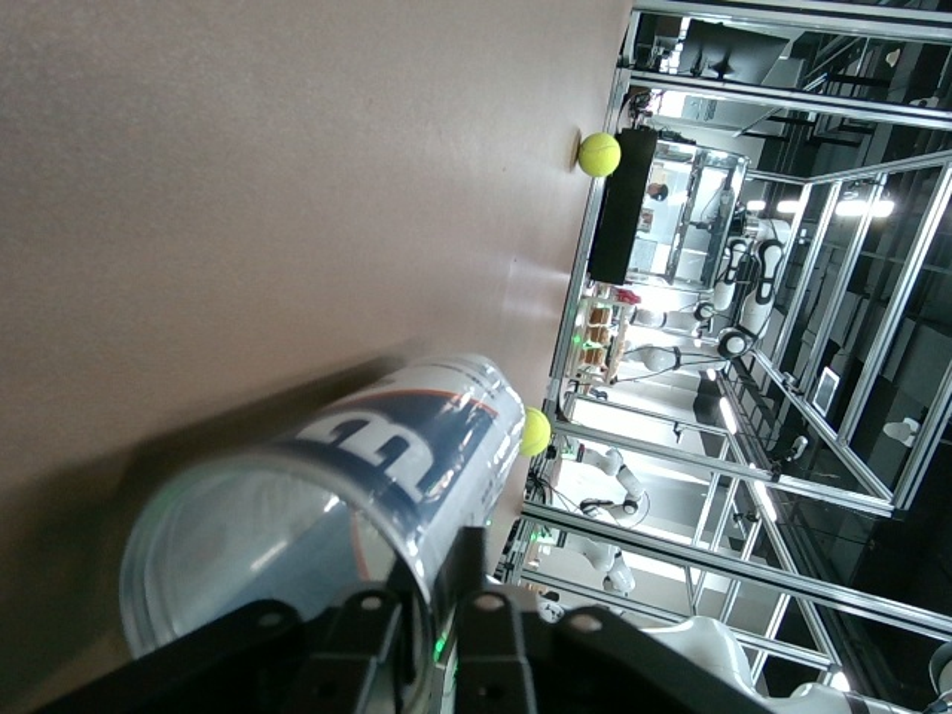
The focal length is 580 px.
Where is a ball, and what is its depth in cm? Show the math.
Pixel: (600, 152)
Edges: (599, 133), (599, 176)
Apparent size = 176 - 133 = 43 px
Real size ~ 6.4 cm
Distance from the camera = focal length * real size / apparent size = 580 * 6.4 / 43 = 86.3 cm
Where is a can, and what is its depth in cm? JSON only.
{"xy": [308, 513], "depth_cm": 19.3}
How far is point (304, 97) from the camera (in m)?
0.171
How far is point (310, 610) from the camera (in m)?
0.177
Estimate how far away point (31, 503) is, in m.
0.113
